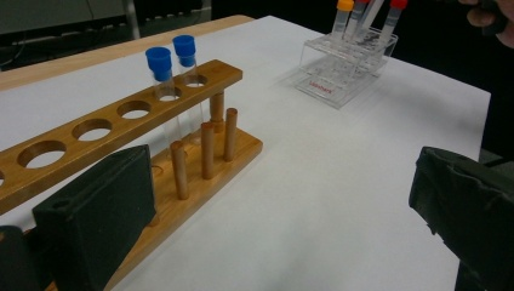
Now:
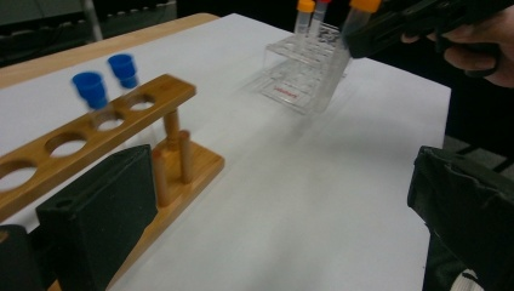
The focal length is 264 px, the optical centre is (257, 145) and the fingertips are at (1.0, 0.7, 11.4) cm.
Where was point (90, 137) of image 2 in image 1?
[153, 106]
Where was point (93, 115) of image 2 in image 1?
[157, 88]
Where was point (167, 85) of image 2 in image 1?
[218, 68]
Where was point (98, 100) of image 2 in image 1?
[163, 73]
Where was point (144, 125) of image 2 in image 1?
[196, 102]
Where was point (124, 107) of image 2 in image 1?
[181, 84]
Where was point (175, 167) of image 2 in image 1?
[218, 147]
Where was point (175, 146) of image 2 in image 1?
[218, 126]
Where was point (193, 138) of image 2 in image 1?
[238, 119]
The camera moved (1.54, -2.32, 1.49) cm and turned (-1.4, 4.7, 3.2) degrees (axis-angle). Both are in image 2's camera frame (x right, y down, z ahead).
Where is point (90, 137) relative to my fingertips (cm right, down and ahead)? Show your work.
In image 1: (153, 106)
Lens distortion: small
With the camera's turn undone = (153, 106) rotated by (1.4, -4.7, -3.2) degrees = (124, 105)
Parallax in x = 124 - 90 = 34 px
Pixels from centre = 124 - 257 = -133 px
Depth = (focal length * move right - pixels from centre * move ahead) / parallax = (264 * 1.54 - (-133) * 1.49) / 34 = (406.56 - (-198.17)) / 34 = 604.73 / 34 = 17.8 cm
Right of the camera = (x - centre x) * depth / focal length = (90 - 257) * 17.8 / 264 = -11.3 cm
Down from the camera = (y - centre y) * depth / focal length = (137 - 145) * 17.8 / 264 = -0.5 cm
Offset = (right, down, depth) - fingertips = (-11.3, -0.5, 17.8) - (1.0, 0.7, 11.4) = (-12.3, -1.2, 6.4) cm
Is that point where the fingertips would close? no
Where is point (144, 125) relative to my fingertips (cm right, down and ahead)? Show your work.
In image 1: (196, 102)
Lens distortion: small
With the camera's turn undone = (196, 102) rotated by (1.4, -4.7, -3.2) degrees = (170, 98)
Parallax in y = 98 - 125 = -27 px
Pixels from centre = 98 - 145 = -47 px
Depth = (focal length * move down - pixels from centre * move ahead) / parallax = (264 * (-2.32) - (-47) * 1.49) / (-27) = (-612.48 - (-70.03)) / (-27) = -542.45 / (-27) = 20.1 cm
Right of the camera = (x - centre x) * depth / focal length = (144 - 257) * 20.1 / 264 = -8.6 cm
Down from the camera = (y - centre y) * depth / focal length = (125 - 145) * 20.1 / 264 = -1.5 cm
Offset = (right, down, depth) - fingertips = (-8.6, -1.5, 20.1) - (1.0, 0.7, 11.4) = (-9.6, -2.2, 8.7) cm
Is that point where the fingertips would close? no
